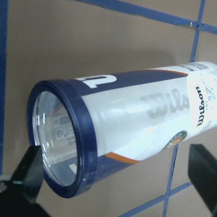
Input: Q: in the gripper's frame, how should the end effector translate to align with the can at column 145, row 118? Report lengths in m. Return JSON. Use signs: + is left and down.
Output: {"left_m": -0.021, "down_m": -0.019}
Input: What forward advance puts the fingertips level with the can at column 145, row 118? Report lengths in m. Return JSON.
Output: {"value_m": 0.011}
